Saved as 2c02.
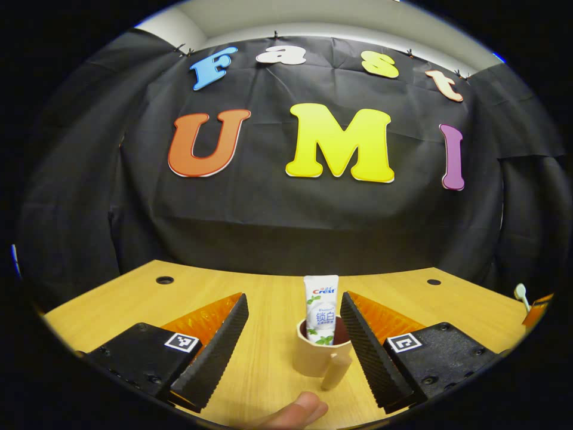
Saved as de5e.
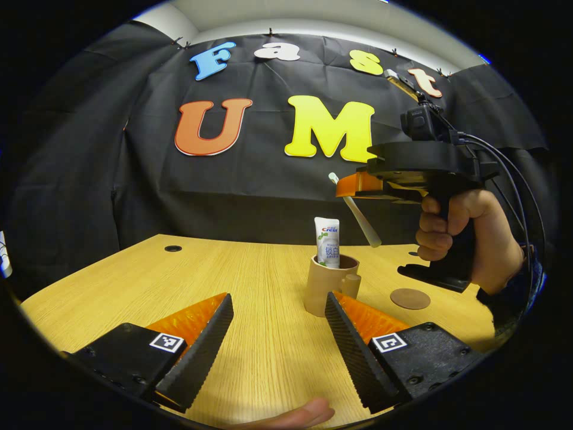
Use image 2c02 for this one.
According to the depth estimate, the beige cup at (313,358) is 162 millimeters from the camera.
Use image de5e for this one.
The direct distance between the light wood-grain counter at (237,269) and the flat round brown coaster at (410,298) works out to 381 millimeters.
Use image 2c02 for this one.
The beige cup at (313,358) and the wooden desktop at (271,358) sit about 86 millimeters from each other.
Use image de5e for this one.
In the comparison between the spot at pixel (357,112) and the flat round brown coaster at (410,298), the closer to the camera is the flat round brown coaster at (410,298).
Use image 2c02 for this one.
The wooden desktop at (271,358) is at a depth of 206 millimeters.
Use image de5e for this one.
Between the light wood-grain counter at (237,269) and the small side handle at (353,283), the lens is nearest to the small side handle.
